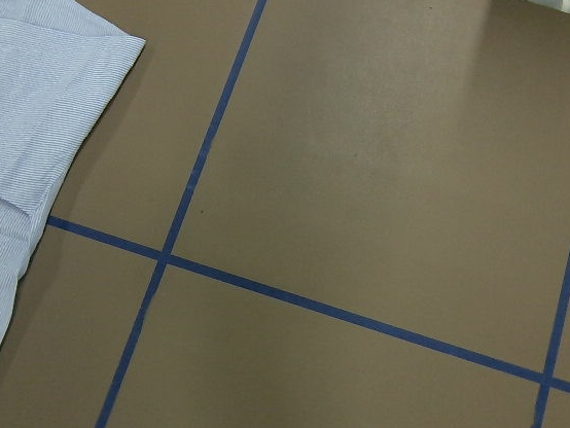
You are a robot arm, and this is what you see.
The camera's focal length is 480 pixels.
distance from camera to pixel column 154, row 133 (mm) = 517
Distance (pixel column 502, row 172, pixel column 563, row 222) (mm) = 80
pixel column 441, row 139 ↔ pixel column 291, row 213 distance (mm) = 181
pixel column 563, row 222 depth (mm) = 490
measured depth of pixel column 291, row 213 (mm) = 497
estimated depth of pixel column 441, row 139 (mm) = 510
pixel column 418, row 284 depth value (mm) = 481
